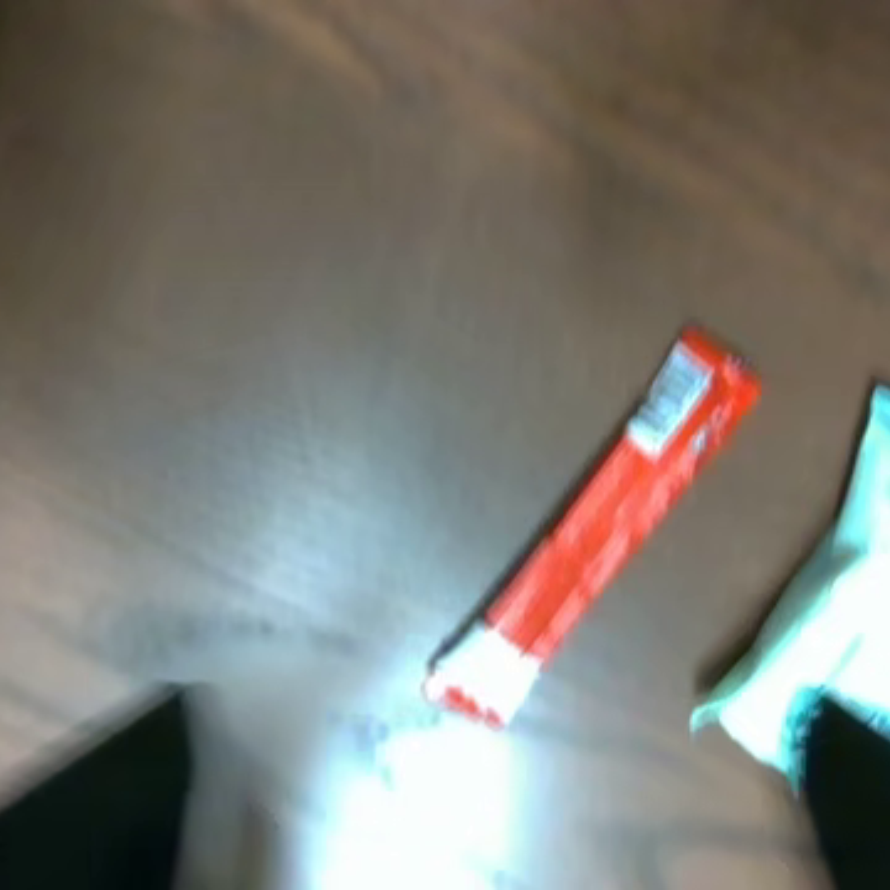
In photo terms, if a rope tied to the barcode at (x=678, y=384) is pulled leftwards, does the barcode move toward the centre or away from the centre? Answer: toward the centre
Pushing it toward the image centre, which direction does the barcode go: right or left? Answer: left
